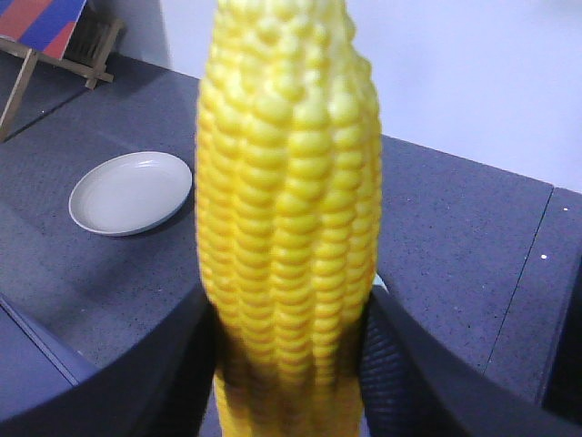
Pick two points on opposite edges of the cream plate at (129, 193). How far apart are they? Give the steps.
True size ≈ 20.0 cm
Endpoints: (72, 217), (189, 170)
Apparent size = √((189 − 72)² + (217 − 170)²) = 126 px
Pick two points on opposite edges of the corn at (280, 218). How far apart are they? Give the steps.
True size ≈ 3.8 cm
Endpoints: (196, 218), (379, 218)
Apparent size = 379 − 196 = 183 px
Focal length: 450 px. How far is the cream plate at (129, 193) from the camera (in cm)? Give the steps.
Depth = focal length × true size / apparent size = 450 × 20.0 / 126 = 71.4 cm
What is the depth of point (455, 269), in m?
0.614
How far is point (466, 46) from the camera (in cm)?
66.6
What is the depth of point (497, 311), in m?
0.563
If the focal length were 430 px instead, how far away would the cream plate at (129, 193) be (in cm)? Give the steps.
Depth = focal length × true size / apparent size = 430 × 20.0 / 126 = 68.3 cm
